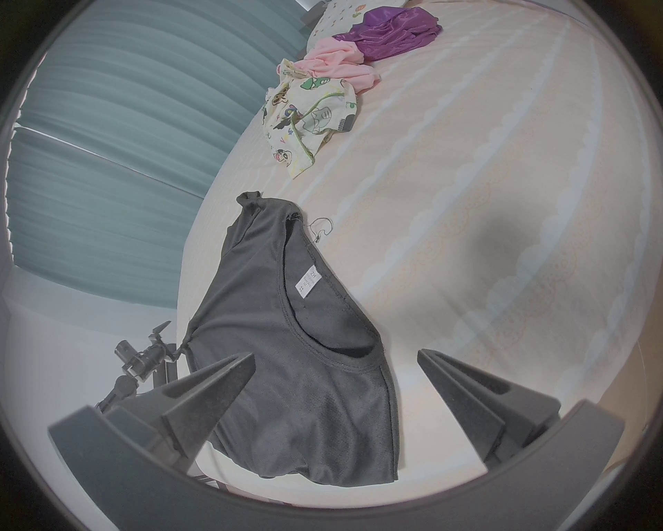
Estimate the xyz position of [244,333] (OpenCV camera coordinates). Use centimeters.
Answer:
(-13.0, 10.2, 24.3)

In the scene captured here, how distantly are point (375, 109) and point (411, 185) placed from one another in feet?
0.507

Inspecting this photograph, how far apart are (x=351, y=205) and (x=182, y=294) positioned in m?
0.997

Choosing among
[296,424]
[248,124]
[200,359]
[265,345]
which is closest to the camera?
[296,424]

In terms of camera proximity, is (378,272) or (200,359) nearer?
(378,272)

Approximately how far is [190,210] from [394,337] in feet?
6.108

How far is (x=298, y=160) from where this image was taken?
0.250 m

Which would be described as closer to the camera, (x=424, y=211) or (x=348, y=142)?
(x=424, y=211)

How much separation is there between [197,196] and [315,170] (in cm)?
159.8

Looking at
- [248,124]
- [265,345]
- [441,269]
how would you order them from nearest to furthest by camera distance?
[441,269], [265,345], [248,124]

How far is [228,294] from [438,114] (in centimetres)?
41.2

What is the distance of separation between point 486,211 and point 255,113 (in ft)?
5.296

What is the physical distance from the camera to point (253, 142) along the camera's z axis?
56.2cm

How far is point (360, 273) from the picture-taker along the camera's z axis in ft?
0.503

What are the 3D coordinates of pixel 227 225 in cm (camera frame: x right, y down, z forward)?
(-28.4, -10.8, 44.5)

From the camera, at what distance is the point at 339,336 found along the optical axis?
5.71 inches

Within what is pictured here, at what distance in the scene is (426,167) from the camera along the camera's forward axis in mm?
135

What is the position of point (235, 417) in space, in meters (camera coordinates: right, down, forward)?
(-0.155, 0.247, 0.215)

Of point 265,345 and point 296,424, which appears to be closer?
point 296,424

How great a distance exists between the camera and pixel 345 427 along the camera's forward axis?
11.4 cm

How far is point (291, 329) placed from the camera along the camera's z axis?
178 mm

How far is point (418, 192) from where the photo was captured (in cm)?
13.6

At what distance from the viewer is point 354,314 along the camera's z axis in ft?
0.467
